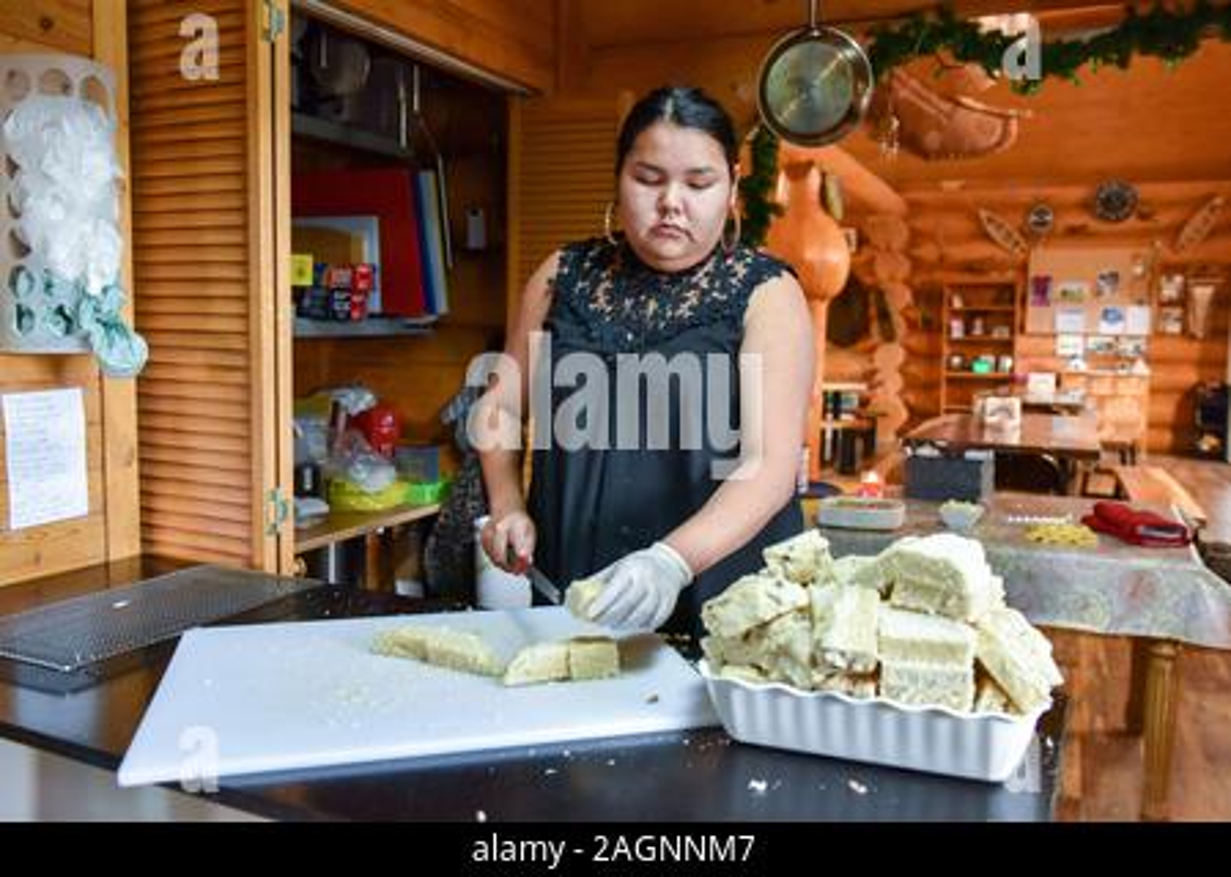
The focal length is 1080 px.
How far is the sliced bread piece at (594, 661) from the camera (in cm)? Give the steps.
Edges: (567, 658), (620, 658)
True size ≈ 6.0 cm
Apparent size = 620 - 567 = 53 px
Depth = focal length × true size / apparent size = 1080 × 6.0 / 53 = 122.3 cm
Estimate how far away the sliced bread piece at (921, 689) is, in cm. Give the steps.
Edges: (879, 684), (975, 690)
True size ≈ 8.8 cm
Apparent size = √((975 - 879)² + (690 - 684)²) = 96 px
Depth = focal length × true size / apparent size = 1080 × 8.8 / 96 = 99.0 cm
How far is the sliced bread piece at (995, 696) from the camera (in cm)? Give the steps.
Edges: (973, 710), (1014, 710)
True size ≈ 3.8 cm
Apparent size = 1014 - 973 = 41 px
Depth = focal length × true size / apparent size = 1080 × 3.8 / 41 = 100.1 cm
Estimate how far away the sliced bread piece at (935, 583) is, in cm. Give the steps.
Edges: (880, 559), (1003, 588)
True size ≈ 12.4 cm
Apparent size = √((1003 - 880)² + (588 - 559)²) = 126 px
Depth = focal length × true size / apparent size = 1080 × 12.4 / 126 = 106.3 cm
